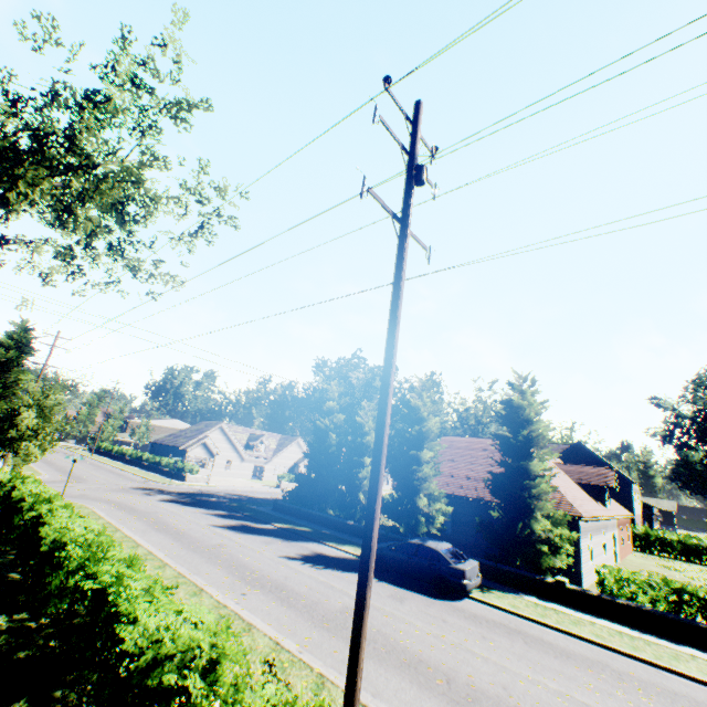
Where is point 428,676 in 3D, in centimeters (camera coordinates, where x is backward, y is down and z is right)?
(-816, 746, 172)

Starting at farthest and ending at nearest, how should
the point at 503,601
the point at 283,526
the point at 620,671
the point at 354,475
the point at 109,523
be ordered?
the point at 354,475 > the point at 283,526 > the point at 109,523 > the point at 503,601 > the point at 620,671

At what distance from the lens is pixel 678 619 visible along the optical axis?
12633 millimetres

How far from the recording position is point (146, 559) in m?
12.8

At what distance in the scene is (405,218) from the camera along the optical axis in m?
6.76

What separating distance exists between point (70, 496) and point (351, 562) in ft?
61.1

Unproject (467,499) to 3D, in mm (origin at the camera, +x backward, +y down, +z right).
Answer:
(-22172, 9181, 7171)

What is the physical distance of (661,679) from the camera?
9633 millimetres

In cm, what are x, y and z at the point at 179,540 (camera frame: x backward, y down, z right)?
(-1616, 856, -795)

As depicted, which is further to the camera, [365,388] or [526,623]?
[365,388]

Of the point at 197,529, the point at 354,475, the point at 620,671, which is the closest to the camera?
the point at 620,671

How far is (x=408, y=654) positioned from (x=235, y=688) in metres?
7.05

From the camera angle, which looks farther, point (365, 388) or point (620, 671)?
point (365, 388)

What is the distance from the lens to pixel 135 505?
22.5m

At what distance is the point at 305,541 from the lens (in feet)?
64.0

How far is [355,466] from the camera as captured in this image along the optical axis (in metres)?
25.4

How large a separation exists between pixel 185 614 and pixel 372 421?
21073mm

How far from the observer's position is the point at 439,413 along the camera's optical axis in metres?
35.5

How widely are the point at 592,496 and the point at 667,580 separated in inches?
625

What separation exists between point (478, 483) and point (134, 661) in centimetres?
2177

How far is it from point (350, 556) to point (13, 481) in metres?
15.4

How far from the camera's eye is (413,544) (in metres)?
15.4

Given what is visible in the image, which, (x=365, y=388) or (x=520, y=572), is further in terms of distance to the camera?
(x=365, y=388)
